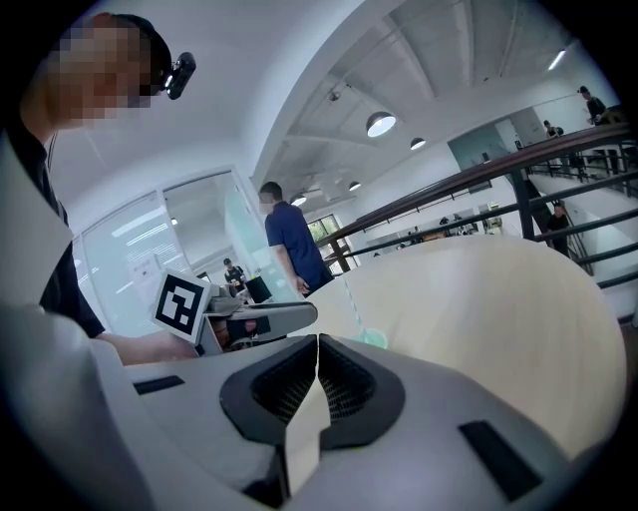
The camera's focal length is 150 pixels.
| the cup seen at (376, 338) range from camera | 23 cm |
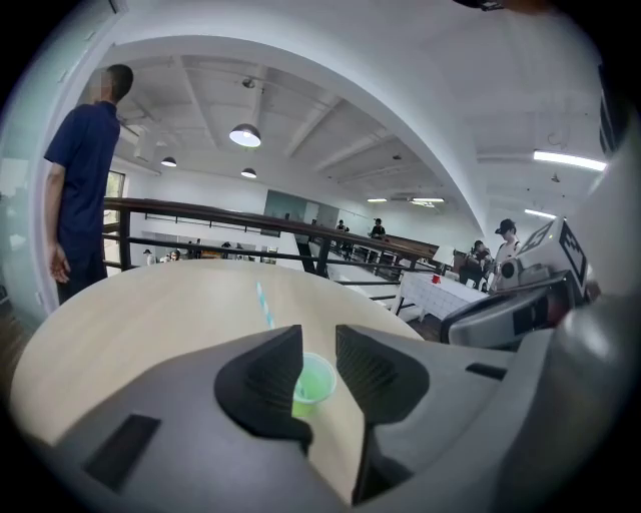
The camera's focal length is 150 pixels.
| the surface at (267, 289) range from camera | 51 cm |
